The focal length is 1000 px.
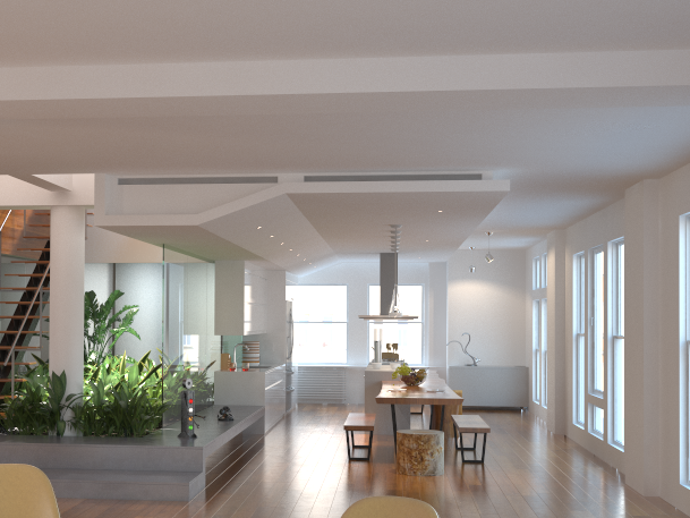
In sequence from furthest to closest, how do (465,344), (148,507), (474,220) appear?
(465,344) > (474,220) > (148,507)

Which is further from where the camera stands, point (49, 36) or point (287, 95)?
point (287, 95)

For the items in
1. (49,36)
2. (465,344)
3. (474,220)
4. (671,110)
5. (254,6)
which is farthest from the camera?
(465,344)

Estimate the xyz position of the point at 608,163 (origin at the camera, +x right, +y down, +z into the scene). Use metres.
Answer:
(2.03, -0.73, 7.99)

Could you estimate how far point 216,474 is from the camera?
9.51 meters

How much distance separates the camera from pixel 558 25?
15.1ft

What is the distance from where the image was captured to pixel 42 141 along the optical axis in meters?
6.82

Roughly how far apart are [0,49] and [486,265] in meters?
13.4

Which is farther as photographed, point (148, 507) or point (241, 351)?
point (241, 351)

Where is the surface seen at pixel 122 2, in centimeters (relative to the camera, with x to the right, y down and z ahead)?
(-92, -106, 417)

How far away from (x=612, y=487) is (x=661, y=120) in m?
4.05

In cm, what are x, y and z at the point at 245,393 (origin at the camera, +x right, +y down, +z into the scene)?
(-130, 176, 1300)

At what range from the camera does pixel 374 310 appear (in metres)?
18.2

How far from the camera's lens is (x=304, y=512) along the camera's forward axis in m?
7.66

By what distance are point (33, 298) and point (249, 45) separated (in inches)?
254

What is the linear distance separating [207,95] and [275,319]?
1057 cm

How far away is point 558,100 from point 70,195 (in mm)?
5573

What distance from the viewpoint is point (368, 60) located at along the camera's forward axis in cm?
511

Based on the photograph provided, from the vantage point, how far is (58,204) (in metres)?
9.48

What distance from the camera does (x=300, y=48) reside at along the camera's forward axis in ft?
16.1

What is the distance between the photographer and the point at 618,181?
9.02 metres

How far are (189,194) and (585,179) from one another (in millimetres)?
3394

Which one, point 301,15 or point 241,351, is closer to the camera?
point 301,15
